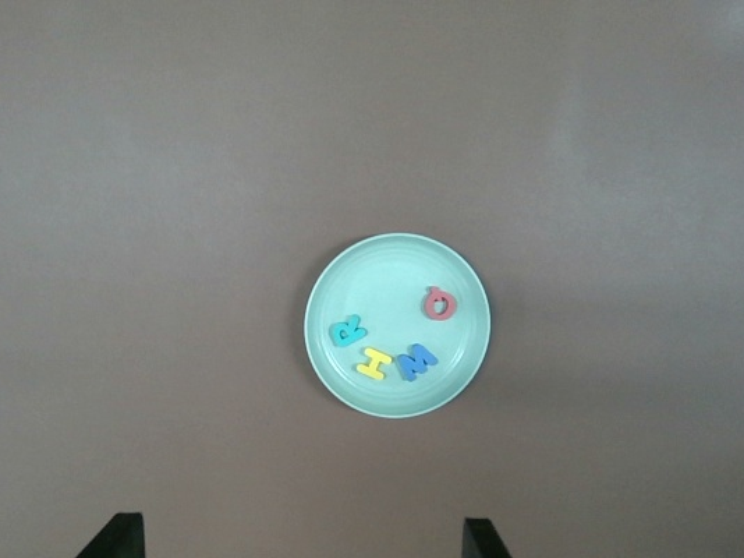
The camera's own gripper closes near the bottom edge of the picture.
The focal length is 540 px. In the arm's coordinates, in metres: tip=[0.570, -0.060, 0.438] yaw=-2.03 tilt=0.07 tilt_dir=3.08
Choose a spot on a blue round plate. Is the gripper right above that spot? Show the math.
Blue round plate: pixel (372, 307)
Going straight down, the gripper lands at: (319, 339)
Offset right in the picture ≈ 0.059 m
Offset up in the picture ≈ 0.032 m
Picture right, in the arm's axes = (cos(yaw), sin(yaw)) = (cos(-2.03), sin(-2.03)) = (-0.443, -0.896)
Picture up, in the arm's axes = (-sin(yaw), cos(yaw)) = (0.896, -0.443)
Move = offset right × picture right + offset up × picture up = 0.059 × (-0.443, -0.896) + 0.032 × (0.896, -0.443) = (0.003, -0.067) m
New position = tip + move = (0.570, -0.060) + (0.003, -0.067) = (0.573, -0.127) m
Length of the move = √(0.003² + (-0.067)²) = 0.067 m
Lined up (within 0.02 m)? 0.067 ≥ 0.02, so no
